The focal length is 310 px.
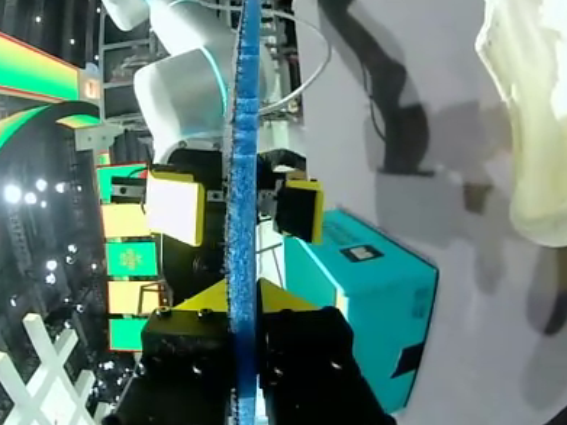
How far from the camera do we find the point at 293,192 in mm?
198

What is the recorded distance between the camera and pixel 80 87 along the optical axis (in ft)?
15.723

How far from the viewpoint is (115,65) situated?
1.819 meters

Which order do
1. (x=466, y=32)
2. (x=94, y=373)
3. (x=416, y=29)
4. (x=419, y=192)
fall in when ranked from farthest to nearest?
(x=94, y=373) → (x=419, y=192) → (x=416, y=29) → (x=466, y=32)

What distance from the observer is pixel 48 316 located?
14.558 ft

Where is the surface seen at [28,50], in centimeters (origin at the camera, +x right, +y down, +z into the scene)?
(-409.2, -244.4, 310.6)

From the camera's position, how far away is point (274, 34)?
97.59 inches

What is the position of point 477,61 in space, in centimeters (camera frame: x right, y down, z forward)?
(21.2, -14.9, 24.9)

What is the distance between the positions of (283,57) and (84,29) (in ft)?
17.157

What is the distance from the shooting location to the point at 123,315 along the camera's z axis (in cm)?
617.2

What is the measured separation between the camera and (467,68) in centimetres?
26.7

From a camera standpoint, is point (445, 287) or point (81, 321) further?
point (81, 321)

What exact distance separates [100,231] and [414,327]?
7.363 meters

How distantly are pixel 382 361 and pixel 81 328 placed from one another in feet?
23.613

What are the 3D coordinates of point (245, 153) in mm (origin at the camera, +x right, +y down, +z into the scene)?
(-10, -15, 79)

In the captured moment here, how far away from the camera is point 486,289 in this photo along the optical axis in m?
0.287

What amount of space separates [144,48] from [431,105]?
2200mm

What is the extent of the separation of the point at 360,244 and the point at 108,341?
306.45 inches

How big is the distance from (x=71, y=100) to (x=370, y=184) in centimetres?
630.1

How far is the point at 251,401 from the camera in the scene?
0.282 feet

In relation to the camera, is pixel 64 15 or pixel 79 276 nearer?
pixel 64 15

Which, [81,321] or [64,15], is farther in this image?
[81,321]

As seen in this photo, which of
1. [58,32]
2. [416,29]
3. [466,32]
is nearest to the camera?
[466,32]
